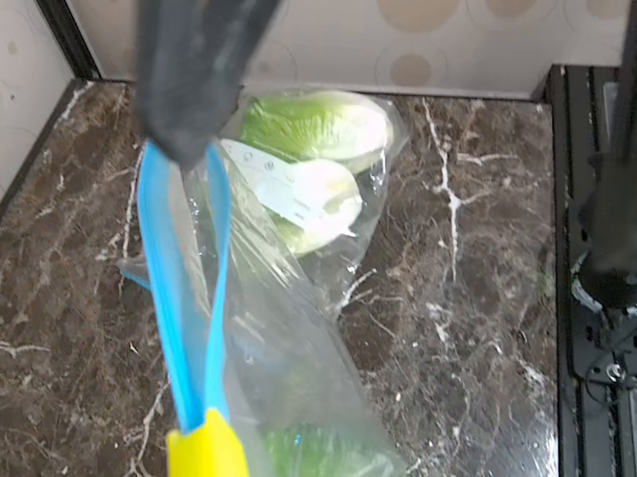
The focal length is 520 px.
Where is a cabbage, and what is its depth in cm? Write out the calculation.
Position in the image: (304, 125)
Edge pixels: (311, 159), (325, 90)
Apparent span = √((325 - 311)² + (159 - 90)²) = 70 px
Real span ≈ 8.1 cm
Depth = focal length · real span / apparent span = 520 · 8.1 / 70 = 60.2 cm
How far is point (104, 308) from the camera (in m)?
0.622
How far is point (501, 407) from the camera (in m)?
0.493
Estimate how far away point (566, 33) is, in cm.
65.4
